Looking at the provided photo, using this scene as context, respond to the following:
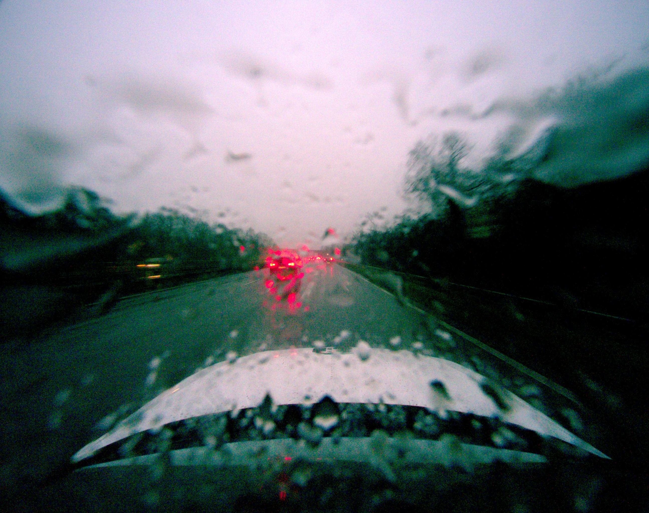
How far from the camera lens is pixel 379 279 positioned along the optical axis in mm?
15510

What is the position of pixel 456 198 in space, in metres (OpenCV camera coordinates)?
(2.96, -1.29, 5.64)

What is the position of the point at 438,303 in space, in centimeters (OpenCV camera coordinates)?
(336, 146, 749)

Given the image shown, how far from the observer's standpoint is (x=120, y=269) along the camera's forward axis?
477 inches

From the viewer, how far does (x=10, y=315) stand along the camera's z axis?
701 cm

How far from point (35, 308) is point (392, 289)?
12483 millimetres

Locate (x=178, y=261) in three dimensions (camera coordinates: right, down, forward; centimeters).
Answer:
(-1042, 41, 1684)

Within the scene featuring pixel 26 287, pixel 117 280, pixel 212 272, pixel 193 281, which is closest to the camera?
pixel 26 287

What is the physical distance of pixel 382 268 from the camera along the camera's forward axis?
39.9 m

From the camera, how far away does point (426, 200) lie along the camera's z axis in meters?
6.77

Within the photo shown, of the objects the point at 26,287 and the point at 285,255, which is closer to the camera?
the point at 26,287

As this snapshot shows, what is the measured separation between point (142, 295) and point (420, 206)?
11.5m

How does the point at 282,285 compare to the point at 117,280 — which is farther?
the point at 282,285

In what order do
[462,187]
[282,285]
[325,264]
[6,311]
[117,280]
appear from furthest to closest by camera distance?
1. [325,264]
2. [282,285]
3. [117,280]
4. [6,311]
5. [462,187]

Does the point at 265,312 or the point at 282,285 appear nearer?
the point at 265,312

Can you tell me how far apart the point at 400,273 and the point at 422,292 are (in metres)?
23.3

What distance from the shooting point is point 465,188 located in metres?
6.50

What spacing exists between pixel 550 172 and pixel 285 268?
42.1ft

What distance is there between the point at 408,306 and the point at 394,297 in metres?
1.66

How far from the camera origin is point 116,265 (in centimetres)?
1179

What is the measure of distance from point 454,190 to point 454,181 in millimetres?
237

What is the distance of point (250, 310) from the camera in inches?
273

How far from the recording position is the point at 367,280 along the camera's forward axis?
50.0 ft
